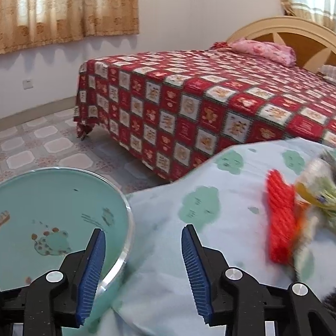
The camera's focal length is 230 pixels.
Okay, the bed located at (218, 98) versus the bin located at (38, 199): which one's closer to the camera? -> bin
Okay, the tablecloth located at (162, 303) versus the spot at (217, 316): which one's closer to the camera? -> spot at (217, 316)
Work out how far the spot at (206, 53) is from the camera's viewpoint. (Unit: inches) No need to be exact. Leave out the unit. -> 66
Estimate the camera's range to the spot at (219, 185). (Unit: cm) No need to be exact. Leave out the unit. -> 28
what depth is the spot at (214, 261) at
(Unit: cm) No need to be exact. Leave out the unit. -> 9
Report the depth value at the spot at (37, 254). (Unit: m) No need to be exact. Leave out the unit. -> 0.34
